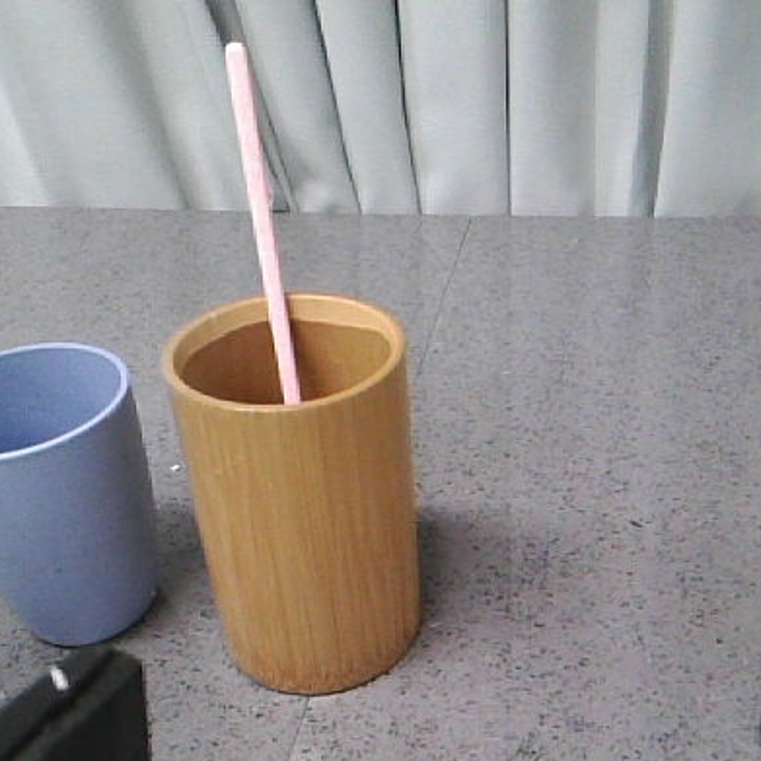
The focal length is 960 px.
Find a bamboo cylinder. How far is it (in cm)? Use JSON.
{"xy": [306, 493], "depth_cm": 31.1}
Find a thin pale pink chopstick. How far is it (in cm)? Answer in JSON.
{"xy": [259, 222], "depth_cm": 34.1}
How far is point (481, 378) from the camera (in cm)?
54.9
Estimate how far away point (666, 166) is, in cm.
70.3
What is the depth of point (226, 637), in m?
0.376
